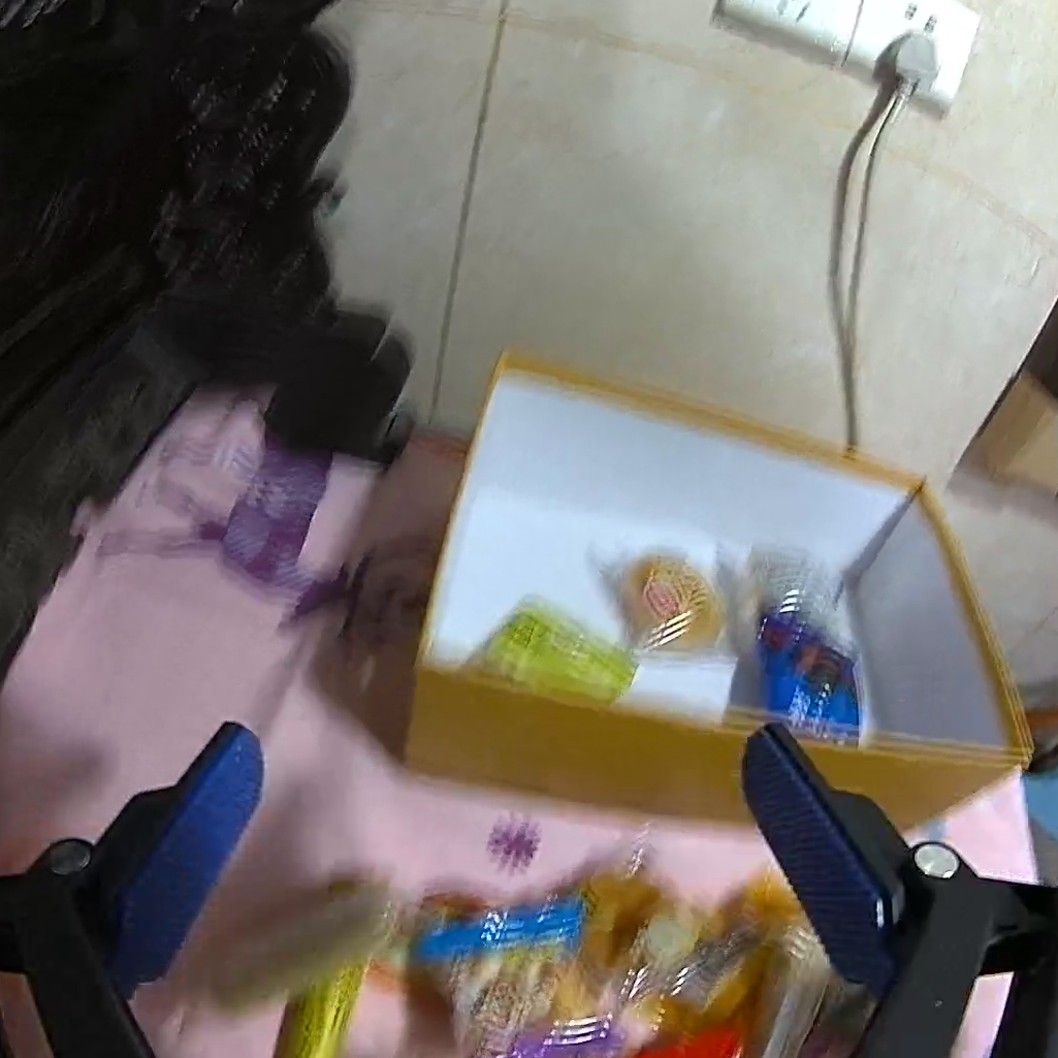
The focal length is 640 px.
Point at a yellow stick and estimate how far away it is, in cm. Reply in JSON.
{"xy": [315, 1050], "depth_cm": 19.5}
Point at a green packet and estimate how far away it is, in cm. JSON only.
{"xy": [560, 653], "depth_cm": 36.8}
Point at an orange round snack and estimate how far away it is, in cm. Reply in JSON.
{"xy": [670, 598], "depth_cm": 38.9}
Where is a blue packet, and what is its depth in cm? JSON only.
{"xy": [806, 678], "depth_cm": 35.4}
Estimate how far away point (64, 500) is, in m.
0.30
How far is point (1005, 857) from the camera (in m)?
0.32
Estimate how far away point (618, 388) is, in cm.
38.7
